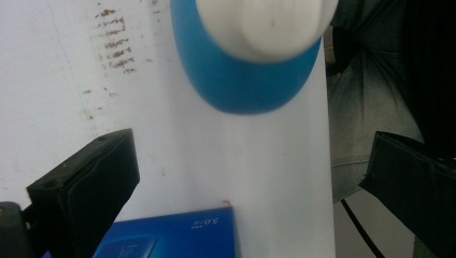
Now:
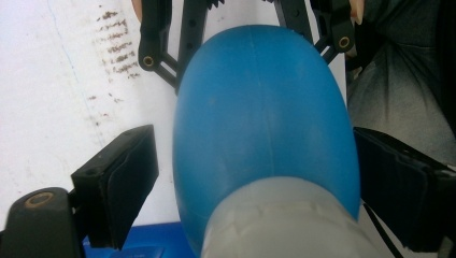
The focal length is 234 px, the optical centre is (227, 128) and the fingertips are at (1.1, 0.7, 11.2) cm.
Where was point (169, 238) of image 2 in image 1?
[161, 228]
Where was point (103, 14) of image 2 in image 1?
[102, 11]
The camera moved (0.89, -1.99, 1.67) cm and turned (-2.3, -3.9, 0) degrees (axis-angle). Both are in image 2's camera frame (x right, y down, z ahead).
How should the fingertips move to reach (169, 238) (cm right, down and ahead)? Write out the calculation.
In image 1: (161, 228)
Lens distortion: small
With the camera's turn undone = (161, 228) rotated by (2.3, 3.9, 0) degrees = (179, 216)
Parallax in y = 216 - 238 = -22 px
Pixels from centre = 216 - 128 = 88 px
Depth = (focal length × move down - pixels from centre × move ahead) / parallax = (234 × (-1.99) - 88 × 1.67) / (-22) = (-465.66 - 146.96) / (-22) = -612.62 / (-22) = 27.8 cm
Right of the camera = (x - centre x) × depth / focal length = (169 - 227) × 27.8 / 234 = -6.9 cm
Down from the camera = (y - centre y) × depth / focal length = (238 - 128) × 27.8 / 234 = 13.1 cm
Offset = (right, down, depth) - fingertips = (-6.9, 13.1, 27.8) - (1.1, 0.7, 11.2) = (-8.0, 12.4, 16.6) cm
Between the fingers? no
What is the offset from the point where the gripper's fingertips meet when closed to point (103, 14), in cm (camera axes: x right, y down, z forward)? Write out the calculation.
In image 1: (102, 11)
Lens distortion: small
With the camera's turn undone = (102, 11) rotated by (2.3, 3.9, 0) degrees = (119, 3)
Parallax in x = 119 - 103 = 16 px
Pixels from centre = 119 - 227 = -108 px
Depth = (focal length × move right - pixels from centre × move ahead) / parallax = (234 × 0.89 - (-108) × 1.67) / 16 = (208.26 - (-180.36)) / 16 = 388.62 / 16 = 24.3 cm
Right of the camera ≈ -13.0 cm
Down from the camera ≈ -12.0 cm
Offset = (right, down, depth) - fingertips = (-13.0, -12.0, 24.3) - (1.1, 0.7, 11.2) = (-14.1, -12.7, 13.1) cm
Between the fingers? no
